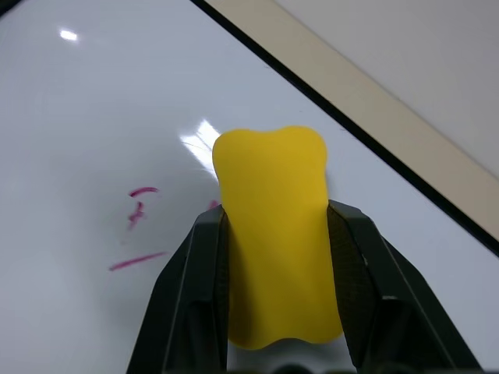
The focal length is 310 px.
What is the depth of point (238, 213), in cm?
9.2
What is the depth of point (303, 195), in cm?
9.4
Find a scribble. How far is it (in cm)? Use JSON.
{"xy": [125, 264], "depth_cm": 11.5}
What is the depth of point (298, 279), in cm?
8.7
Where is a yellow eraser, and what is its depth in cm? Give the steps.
Location: (270, 171)
Endpoints: (267, 132), (285, 337)
Span in pixels = sqrt((285 - 267)^2 + (337 - 132)^2) = 206 px
Physical span: about 6.2 cm
Depth = focal length * physical span / span in pixels = 310 * 6.2 / 206 = 9.3 cm
